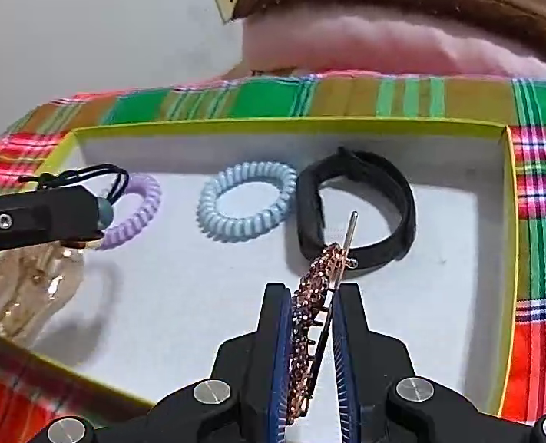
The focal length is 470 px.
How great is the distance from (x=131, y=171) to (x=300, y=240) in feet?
0.502

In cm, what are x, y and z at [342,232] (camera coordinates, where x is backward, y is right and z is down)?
(-22.1, 3.3, 0.5)

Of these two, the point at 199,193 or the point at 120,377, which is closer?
the point at 120,377

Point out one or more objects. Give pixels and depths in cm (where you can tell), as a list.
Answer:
- yellow-rimmed white tray (511,249): 16.1 cm
- beaded earring (322,280)

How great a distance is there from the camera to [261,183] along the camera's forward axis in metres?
0.262

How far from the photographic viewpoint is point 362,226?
220 mm

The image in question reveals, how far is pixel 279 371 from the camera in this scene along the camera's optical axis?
89 millimetres

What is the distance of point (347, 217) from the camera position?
0.227 m

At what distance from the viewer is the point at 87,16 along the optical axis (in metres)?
0.894

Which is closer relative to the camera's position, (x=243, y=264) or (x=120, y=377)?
(x=120, y=377)

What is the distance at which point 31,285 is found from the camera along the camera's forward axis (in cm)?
22.4

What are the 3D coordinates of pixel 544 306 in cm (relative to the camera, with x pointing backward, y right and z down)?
(-16.5, 10.8, 3.6)

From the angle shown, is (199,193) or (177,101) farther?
(177,101)

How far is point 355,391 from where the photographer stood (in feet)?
0.270

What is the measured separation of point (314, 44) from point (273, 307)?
14.39 inches

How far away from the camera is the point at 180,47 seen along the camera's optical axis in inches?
43.18

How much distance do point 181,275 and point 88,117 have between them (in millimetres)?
215

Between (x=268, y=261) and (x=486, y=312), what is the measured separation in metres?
0.102
